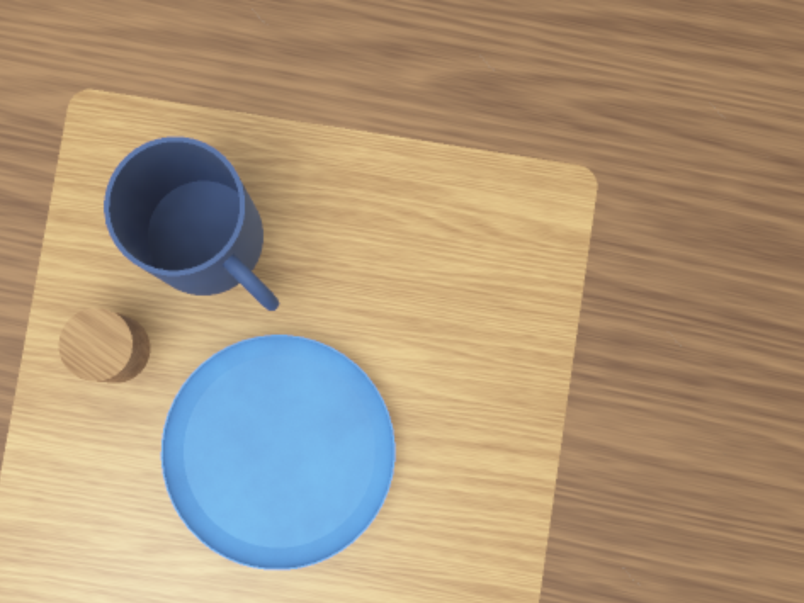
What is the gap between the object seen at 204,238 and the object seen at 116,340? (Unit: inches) 1.3
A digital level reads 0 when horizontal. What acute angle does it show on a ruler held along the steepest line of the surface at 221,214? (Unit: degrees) 0
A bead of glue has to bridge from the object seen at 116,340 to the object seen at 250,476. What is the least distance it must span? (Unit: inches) 1.2
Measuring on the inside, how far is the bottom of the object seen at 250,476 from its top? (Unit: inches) 0.4
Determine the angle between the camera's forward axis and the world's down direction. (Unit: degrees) 6
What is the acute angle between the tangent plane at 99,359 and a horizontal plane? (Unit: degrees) 0
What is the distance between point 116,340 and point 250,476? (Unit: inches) 5.0
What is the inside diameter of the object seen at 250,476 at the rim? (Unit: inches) 6.0
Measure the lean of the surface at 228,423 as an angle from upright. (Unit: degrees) 90
